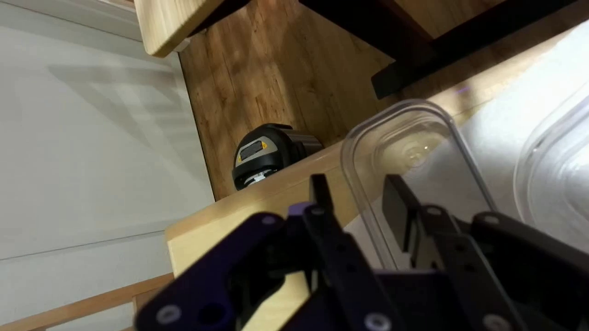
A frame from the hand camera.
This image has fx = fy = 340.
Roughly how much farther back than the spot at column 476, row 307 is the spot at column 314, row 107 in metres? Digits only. 1.21
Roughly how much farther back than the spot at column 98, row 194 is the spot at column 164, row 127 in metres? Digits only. 0.35
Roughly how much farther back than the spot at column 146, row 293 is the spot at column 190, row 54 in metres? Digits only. 0.74
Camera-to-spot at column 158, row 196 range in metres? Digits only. 1.40
